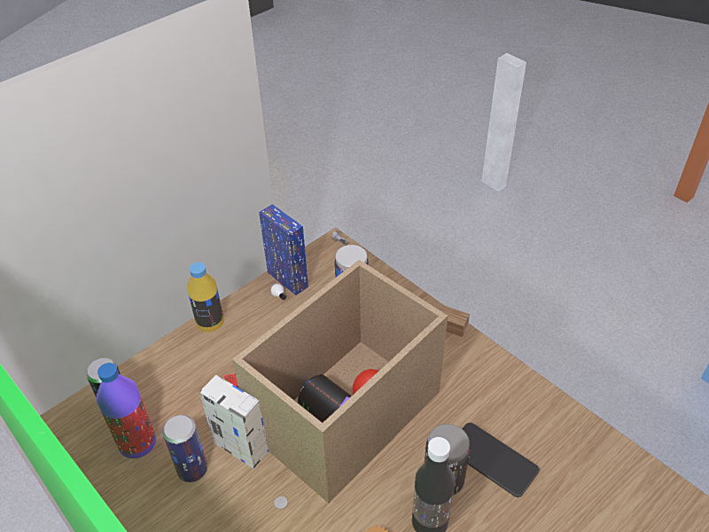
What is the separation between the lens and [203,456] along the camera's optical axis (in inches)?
49.40

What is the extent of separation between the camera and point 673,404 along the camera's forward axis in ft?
7.620

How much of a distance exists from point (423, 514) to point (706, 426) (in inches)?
58.38

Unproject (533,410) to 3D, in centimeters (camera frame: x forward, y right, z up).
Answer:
(136.2, 32.8, -26.6)

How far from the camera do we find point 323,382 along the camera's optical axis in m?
1.324

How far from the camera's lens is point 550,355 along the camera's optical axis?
2.467m

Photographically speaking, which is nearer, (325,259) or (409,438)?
(409,438)

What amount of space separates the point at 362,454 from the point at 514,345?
53.30 inches

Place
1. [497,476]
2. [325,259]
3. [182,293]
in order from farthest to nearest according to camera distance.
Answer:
1. [182,293]
2. [325,259]
3. [497,476]

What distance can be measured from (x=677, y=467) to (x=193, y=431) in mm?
1584

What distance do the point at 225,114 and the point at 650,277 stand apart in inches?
69.53

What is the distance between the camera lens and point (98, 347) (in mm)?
1756

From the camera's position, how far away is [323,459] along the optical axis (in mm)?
1146

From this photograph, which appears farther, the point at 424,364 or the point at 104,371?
the point at 424,364

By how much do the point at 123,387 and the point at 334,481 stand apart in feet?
1.229

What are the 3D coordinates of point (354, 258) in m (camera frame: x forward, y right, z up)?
(1.462, -0.001, 0.015)

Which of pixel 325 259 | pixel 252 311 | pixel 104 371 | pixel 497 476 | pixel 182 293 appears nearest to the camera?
pixel 104 371

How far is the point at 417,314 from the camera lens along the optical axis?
4.196ft

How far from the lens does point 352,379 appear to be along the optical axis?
1.415 metres

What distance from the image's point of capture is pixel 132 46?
55.27 inches

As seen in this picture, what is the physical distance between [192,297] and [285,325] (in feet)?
0.944

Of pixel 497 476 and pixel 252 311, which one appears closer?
pixel 497 476

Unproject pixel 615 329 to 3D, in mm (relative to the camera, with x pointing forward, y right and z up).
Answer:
(2539, 893, -217)
